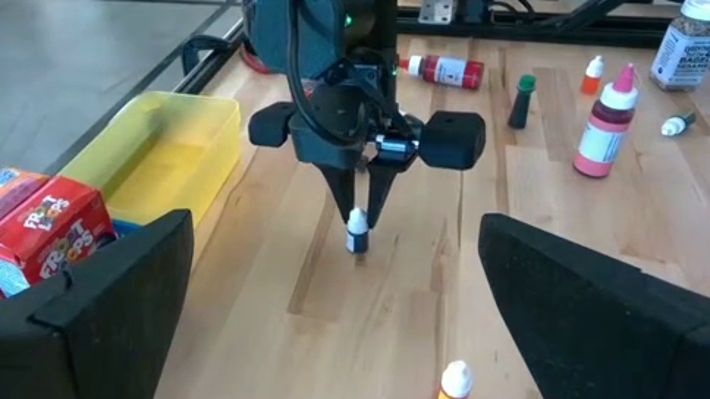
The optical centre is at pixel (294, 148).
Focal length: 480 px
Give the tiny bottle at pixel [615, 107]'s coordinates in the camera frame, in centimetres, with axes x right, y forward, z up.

(26.5, 38.8, 3.5)

